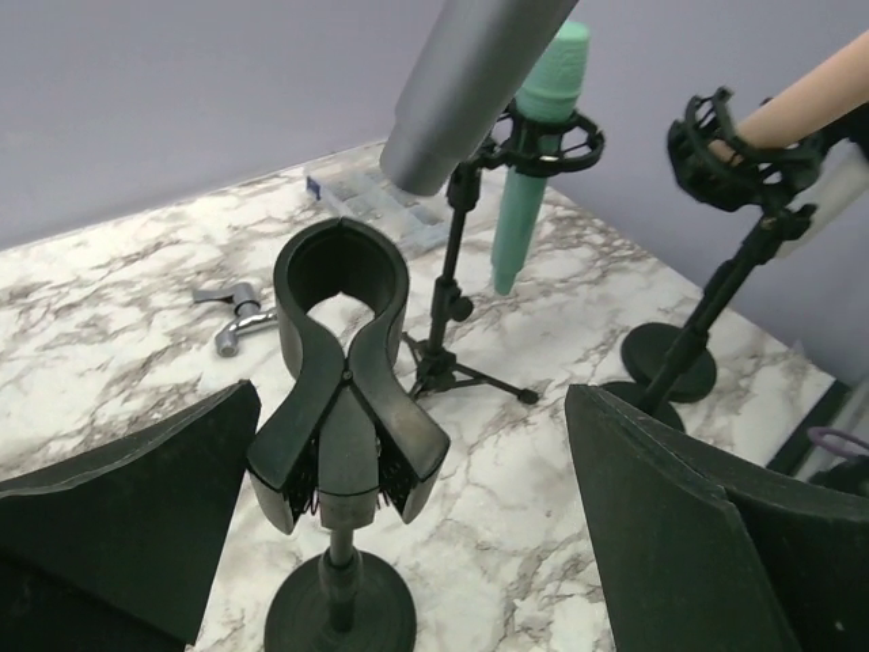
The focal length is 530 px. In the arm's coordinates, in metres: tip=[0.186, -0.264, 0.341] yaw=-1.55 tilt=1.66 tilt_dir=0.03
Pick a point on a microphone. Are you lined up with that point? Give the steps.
Microphone: at (484, 46)
Spot straight below the gripper: (415, 399)
Error right in the image ~ 0.010 m
Error up in the image ~ 0.067 m
Image right, in the arm's axes = (cos(yaw), sin(yaw)) = (cos(-1.55), sin(-1.55)) = (0.021, -1.000)
Image up, in the arm's axes = (-sin(yaw), cos(yaw)) = (1.000, 0.021)
Move = error right * image right + error up * image up = 0.010 * (0.021, -1.000) + 0.067 * (1.000, 0.021) = (0.067, -0.009) m
Target = tip + move = (0.186, -0.264) + (0.067, -0.009) = (0.253, -0.273) m
Distance to move = sqrt(0.067**2 + (-0.009)**2) = 0.068 m
Lined up (within 0.02 m)? 0.068 >= 0.02, so no
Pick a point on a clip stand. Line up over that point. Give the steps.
Clip stand: at (520, 152)
Spot straight below the gripper: (415, 399)
Error right in the image ~ 0.071 m
Error up in the image ~ 0.254 m
Image right, in the arm's axes = (cos(yaw), sin(yaw)) = (cos(-1.55), sin(-1.55)) = (0.021, -1.000)
Image up, in the arm's axes = (-sin(yaw), cos(yaw)) = (1.000, 0.021)
Move = error right * image right + error up * image up = 0.071 * (0.021, -1.000) + 0.254 * (1.000, 0.021) = (0.255, -0.066) m
Target = tip + move = (0.186, -0.264) + (0.255, -0.066) = (0.441, -0.330) m
Distance to move = sqrt(0.255**2 + (-0.066)**2) = 0.263 m
Lined up already (within 0.02 m)? 0.263 >= 0.02, so no
